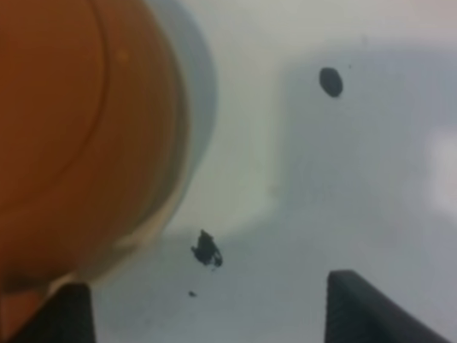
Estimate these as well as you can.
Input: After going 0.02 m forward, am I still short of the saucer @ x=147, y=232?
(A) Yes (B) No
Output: A
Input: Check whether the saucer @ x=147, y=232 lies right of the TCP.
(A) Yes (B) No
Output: B
